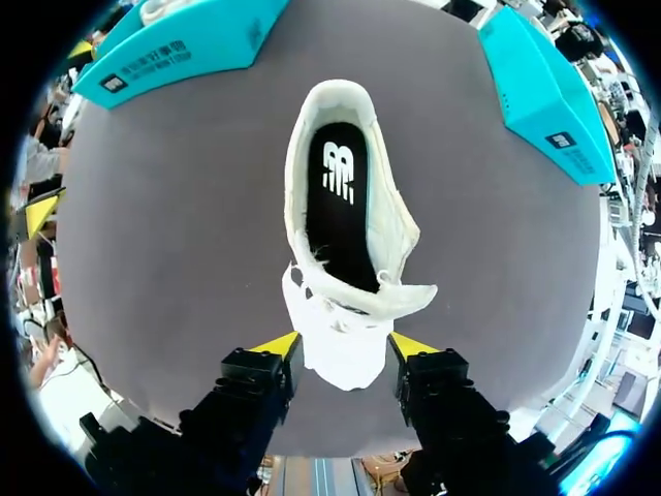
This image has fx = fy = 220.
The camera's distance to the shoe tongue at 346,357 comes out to 180 mm.
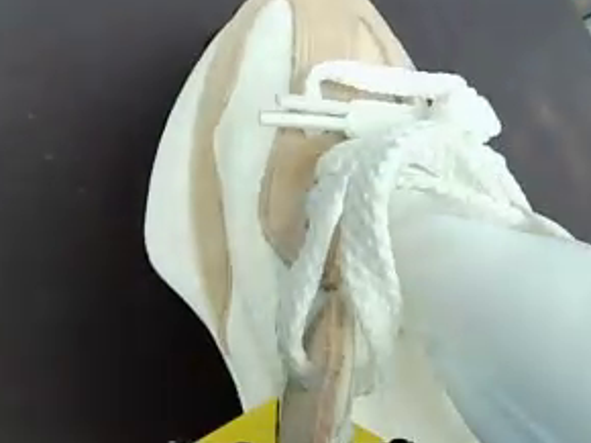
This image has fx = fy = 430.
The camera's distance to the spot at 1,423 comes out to 161 mm.
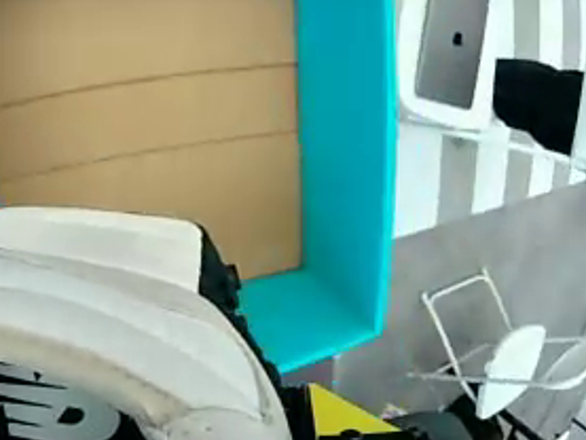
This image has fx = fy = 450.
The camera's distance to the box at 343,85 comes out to 335 mm.
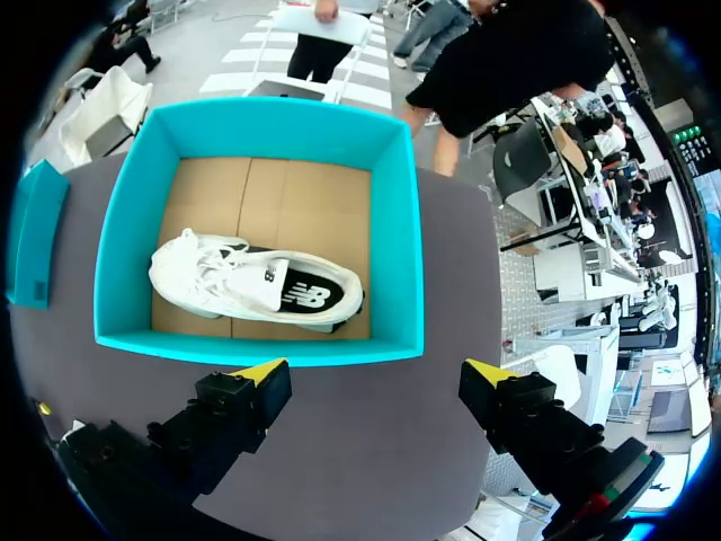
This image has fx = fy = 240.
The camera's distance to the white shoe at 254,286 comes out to 218 mm.
